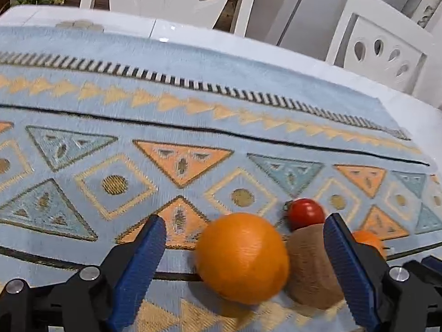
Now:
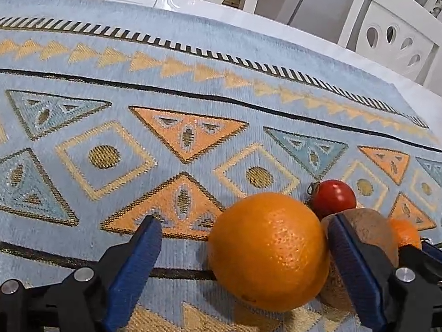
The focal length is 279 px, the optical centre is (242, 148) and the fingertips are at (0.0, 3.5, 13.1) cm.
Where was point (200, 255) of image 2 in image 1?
[192, 262]
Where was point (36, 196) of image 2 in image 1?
[61, 218]
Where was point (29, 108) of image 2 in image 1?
[48, 143]
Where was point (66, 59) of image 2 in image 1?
[76, 97]
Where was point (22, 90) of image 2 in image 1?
[39, 126]
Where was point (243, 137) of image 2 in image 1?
[229, 164]
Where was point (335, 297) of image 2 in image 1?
[305, 296]
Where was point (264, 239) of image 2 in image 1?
[236, 250]
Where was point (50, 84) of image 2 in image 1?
[64, 120]
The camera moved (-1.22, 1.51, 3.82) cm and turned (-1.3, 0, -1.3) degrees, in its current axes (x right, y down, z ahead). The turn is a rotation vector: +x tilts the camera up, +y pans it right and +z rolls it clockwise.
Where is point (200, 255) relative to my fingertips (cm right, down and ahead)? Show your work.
In image 1: (192, 262)
Lens distortion: large, but it has little effect on this depth
Corrected for the turn = (192, 262) rotated by (1.3, 0, 1.3) degrees = (190, 254)
Disparity in x = 190 - 200 = -10 px
Pixels from centre = 190 - 242 = -52 px
Depth = (focal length · move right - pixels from centre · move ahead) / disparity = (279 · (-1.22) - (-52) · 3.82) / (-10) = (-340.38 - (-198.64)) / (-10) = -141.74 / (-10) = 14.2 cm
Right of the camera ≈ -2.2 cm
Down from the camera ≈ 5.7 cm
From the fingertips = (right, down, depth) - fingertips = (-2.2, 5.7, 14.2) - (0.0, 3.5, 13.1) = (-2.2, 2.2, 1.1) cm
Between the fingers? no
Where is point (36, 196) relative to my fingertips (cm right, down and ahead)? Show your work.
In image 1: (61, 218)
Lens distortion: too large to triangulate
Depth by eye ≈ 11.8 cm
Right of the camera ≈ -11.1 cm
Down from the camera ≈ 2.6 cm
From the fingertips = (right, down, depth) - fingertips = (-11.1, 2.6, 11.8) - (0.0, 3.5, 13.1) = (-11.1, -0.9, -1.3) cm
Between the fingers? no
